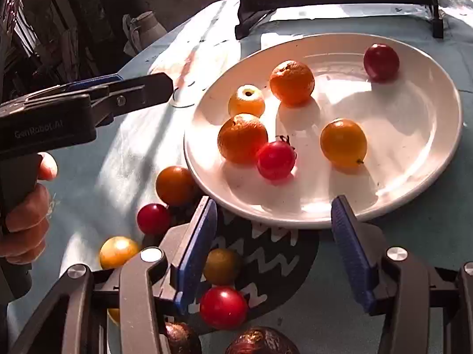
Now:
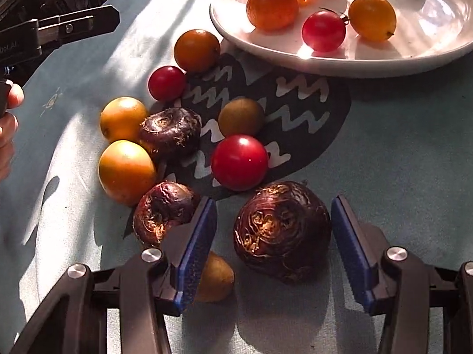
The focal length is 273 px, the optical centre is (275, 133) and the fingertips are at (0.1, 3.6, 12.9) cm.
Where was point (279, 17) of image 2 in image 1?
[249, 153]
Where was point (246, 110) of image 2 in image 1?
[224, 263]
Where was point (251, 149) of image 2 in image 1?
[231, 300]
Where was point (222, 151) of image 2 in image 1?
[206, 301]
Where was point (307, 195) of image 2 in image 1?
[278, 340]
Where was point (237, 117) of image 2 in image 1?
[216, 270]
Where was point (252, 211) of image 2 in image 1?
[235, 352]
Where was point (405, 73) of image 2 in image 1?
[375, 216]
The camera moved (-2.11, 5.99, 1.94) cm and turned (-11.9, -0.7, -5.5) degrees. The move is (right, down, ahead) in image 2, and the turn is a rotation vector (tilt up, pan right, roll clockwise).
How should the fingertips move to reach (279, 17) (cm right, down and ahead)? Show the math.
Same point in image 1: (249, 153)
Lens distortion: too large to triangulate
Estimated depth ~ 20.3 cm
Right of the camera ~ 0.3 cm
Down from the camera ~ -9.2 cm
From the fingertips = (right, down, depth) - fingertips = (0.3, -9.2, 20.3) - (0.1, 3.6, 12.9) = (0.2, -12.8, 7.4) cm
If I closed now, would that point be between the fingertips? no
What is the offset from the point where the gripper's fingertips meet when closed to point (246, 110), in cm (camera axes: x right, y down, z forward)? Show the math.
Same point in image 1: (224, 263)
Lens distortion: too large to triangulate
Estimated depth ~ 15.7 cm
Right of the camera = (x - centre x) * depth / focal length = (246 - 275) * 15.7 / 273 = -1.7 cm
Down from the camera = (y - centre y) * depth / focal length = (110 - 133) * 15.7 / 273 = -1.3 cm
From the fingertips = (right, down, depth) - fingertips = (-1.7, -1.3, 15.7) - (0.1, 3.6, 12.9) = (-1.8, -4.9, 2.8) cm
If I closed now, would that point be between the fingertips? no
